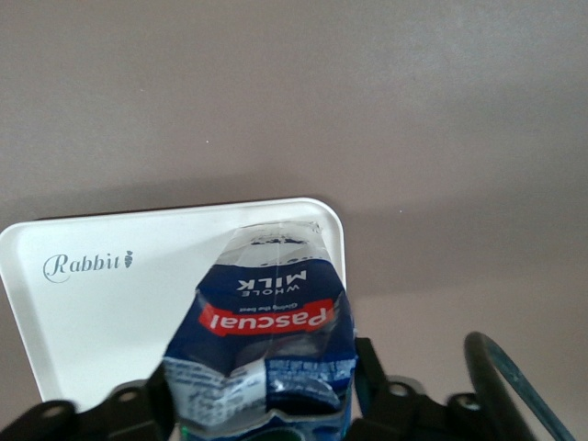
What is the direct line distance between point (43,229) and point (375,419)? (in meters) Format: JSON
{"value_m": 0.329}
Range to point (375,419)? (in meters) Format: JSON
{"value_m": 0.093}
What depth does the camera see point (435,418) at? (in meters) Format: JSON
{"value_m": 0.103}
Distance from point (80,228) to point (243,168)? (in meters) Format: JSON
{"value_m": 0.154}
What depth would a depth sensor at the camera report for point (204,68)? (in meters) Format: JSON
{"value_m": 0.280}
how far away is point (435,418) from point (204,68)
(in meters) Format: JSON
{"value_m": 0.276}
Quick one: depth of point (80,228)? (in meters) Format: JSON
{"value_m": 0.309}
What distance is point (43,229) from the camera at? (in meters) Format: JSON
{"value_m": 0.309}
